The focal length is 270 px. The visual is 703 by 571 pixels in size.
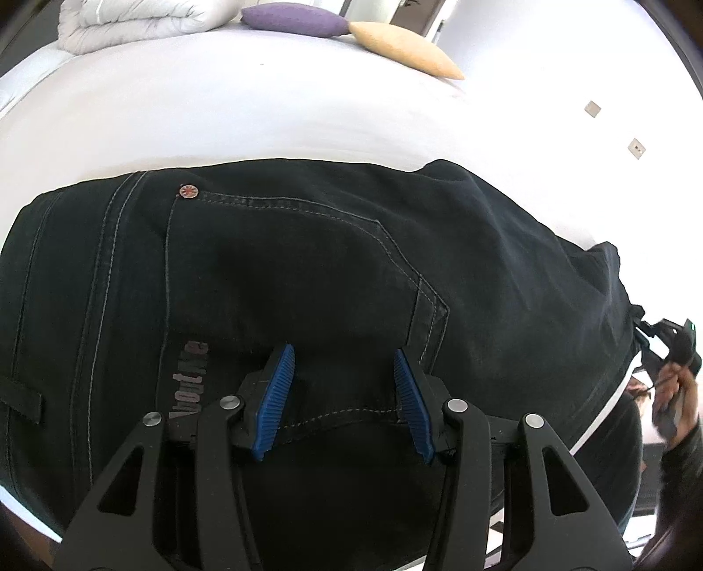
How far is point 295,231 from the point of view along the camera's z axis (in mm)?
135

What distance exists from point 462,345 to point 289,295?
0.098m

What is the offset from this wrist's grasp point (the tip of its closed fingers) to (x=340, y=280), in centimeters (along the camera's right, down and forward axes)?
(-0.3, -3.7, 0.2)

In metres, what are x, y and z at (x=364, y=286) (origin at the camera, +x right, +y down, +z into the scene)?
(0.008, 0.000, 0.135)

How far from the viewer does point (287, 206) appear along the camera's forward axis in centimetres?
14.0

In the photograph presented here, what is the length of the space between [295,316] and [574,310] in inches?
10.02

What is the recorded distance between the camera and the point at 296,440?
10.3 centimetres

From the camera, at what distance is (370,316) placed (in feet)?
0.432

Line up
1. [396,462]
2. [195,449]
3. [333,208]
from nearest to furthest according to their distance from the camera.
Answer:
[195,449]
[396,462]
[333,208]

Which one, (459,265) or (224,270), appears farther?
(459,265)

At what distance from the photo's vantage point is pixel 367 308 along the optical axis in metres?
0.132

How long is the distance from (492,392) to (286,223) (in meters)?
0.151

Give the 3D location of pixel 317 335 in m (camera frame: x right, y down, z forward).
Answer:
(-0.014, 0.023, 0.124)

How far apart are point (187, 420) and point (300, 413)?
54 mm

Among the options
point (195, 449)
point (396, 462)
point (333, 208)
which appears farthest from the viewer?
point (333, 208)

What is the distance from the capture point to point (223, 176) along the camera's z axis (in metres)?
0.144

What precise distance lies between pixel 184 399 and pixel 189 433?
0.145ft

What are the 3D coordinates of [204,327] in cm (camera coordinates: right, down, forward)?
(-6.6, 1.9, 11.3)

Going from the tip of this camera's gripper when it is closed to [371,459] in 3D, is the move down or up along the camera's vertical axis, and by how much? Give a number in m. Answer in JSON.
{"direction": "down", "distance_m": 0.047}

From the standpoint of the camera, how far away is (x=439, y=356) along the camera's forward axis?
0.136 m

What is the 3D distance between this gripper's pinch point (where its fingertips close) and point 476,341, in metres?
0.078

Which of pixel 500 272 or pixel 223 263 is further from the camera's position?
pixel 500 272

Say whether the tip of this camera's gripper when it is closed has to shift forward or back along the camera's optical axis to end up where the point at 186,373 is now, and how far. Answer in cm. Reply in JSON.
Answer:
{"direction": "back", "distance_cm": 2.8}

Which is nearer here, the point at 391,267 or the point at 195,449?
the point at 195,449

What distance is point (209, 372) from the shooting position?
0.347 ft

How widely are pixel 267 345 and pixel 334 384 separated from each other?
3.5cm

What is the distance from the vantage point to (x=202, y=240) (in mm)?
121
